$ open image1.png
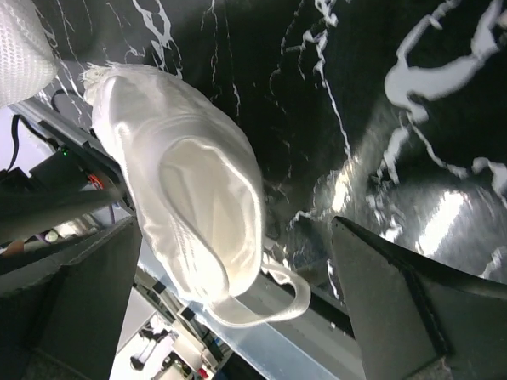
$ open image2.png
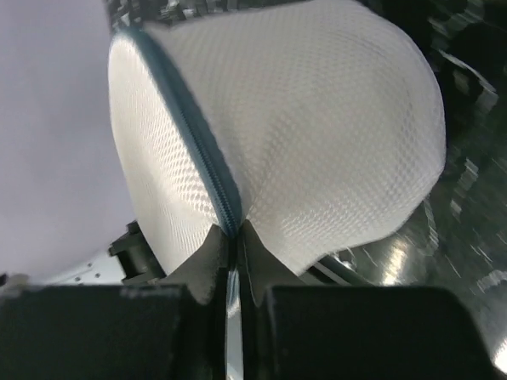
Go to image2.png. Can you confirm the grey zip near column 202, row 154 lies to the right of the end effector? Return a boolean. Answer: False
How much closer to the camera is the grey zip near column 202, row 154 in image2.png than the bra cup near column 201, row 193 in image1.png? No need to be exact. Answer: 3 cm.
